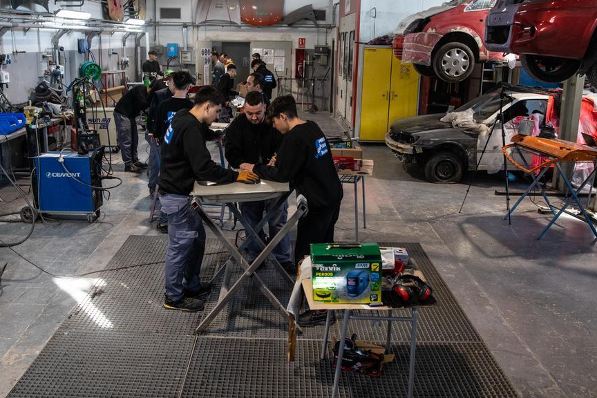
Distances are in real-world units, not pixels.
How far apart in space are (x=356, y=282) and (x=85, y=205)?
4.75 m

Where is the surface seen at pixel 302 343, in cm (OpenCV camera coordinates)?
(3, 111, 423)

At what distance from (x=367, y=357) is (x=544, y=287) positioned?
2.50 m

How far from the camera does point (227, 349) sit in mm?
4139

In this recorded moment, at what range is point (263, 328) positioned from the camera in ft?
14.6

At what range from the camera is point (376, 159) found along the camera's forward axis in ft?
36.0

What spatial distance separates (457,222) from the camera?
7.32 metres

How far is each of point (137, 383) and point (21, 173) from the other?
6.41m

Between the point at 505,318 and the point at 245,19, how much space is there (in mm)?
15231

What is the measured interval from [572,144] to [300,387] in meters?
4.87

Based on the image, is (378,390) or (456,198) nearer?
(378,390)

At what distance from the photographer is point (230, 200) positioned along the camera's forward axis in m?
4.04

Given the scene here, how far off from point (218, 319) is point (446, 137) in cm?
578

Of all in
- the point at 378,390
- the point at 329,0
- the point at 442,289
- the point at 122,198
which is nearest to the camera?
the point at 378,390

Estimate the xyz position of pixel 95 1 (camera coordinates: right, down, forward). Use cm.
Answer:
(-521, -507, 1355)

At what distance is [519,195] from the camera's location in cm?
869

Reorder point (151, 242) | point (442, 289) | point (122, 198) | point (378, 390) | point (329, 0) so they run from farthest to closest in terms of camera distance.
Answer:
1. point (329, 0)
2. point (122, 198)
3. point (151, 242)
4. point (442, 289)
5. point (378, 390)

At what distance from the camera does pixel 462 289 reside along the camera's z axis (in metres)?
5.34

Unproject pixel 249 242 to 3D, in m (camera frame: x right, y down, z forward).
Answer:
(-0.43, 0.37, 4.74)

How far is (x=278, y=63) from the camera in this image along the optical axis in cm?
1853

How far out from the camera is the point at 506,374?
3.96 meters

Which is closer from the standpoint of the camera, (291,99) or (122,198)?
(291,99)

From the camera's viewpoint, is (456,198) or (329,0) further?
(329,0)
